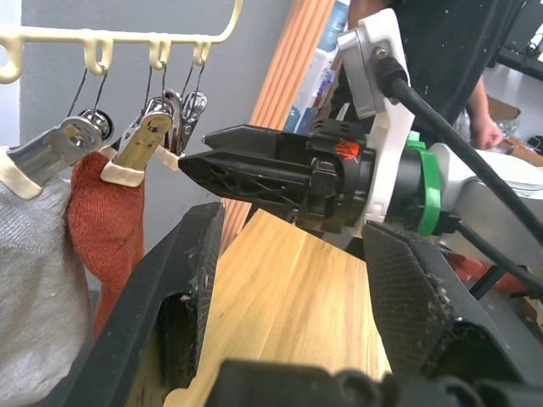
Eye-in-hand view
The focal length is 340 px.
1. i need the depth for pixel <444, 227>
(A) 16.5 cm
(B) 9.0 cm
A
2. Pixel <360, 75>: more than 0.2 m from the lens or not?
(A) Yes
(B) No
B
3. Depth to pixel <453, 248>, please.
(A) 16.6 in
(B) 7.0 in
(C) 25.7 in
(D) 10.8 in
B
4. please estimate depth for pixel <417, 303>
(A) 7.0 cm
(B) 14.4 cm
A
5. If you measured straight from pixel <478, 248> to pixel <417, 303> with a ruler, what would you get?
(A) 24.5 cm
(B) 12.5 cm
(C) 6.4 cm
B
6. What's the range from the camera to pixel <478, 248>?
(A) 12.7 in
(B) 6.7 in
B
